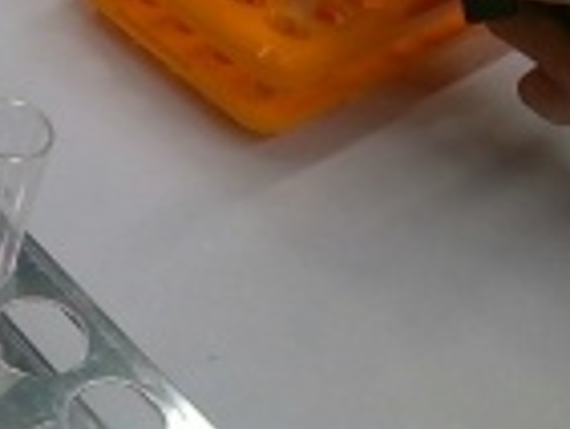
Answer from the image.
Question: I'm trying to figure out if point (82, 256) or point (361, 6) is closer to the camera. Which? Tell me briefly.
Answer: Point (82, 256) is closest.

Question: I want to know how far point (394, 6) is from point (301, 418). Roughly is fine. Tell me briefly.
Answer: I get 18 cm.

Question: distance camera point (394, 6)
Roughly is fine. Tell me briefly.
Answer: Its depth is about 36 cm.

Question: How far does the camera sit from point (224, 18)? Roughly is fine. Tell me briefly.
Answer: It's about 32 cm away.

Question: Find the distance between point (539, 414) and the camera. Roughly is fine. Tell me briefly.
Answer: That's 29 cm.

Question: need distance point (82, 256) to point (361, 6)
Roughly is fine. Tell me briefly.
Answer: roughly 16 cm

